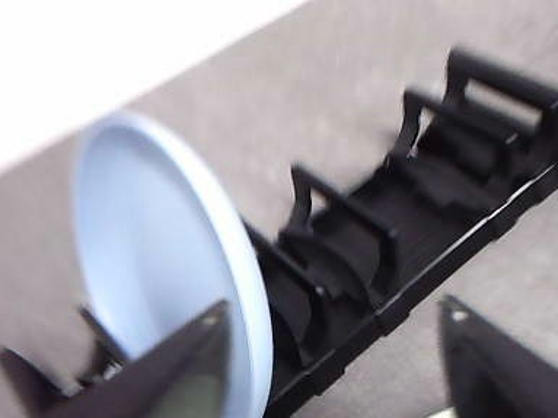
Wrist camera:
Right now, the blue plate @ (158,257) is 11.5 in from the gripper tips.
